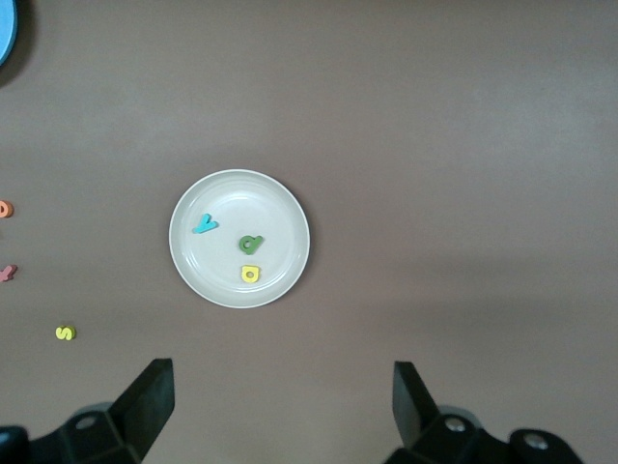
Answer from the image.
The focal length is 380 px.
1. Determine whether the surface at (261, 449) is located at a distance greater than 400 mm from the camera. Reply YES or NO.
YES
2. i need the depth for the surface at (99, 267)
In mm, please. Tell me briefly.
Relative to the camera, the surface at (99, 267) sits at a depth of 558 mm.
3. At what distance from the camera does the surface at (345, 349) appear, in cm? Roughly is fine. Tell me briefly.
In camera coordinates, the surface at (345, 349) has a depth of 57 cm.
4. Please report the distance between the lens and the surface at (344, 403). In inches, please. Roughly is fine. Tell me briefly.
Measured from the camera, the surface at (344, 403) is 23 in away.
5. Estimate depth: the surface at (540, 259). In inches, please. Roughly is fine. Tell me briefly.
The surface at (540, 259) lies at roughly 22 in from the camera.
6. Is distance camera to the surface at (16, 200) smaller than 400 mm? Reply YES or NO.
NO
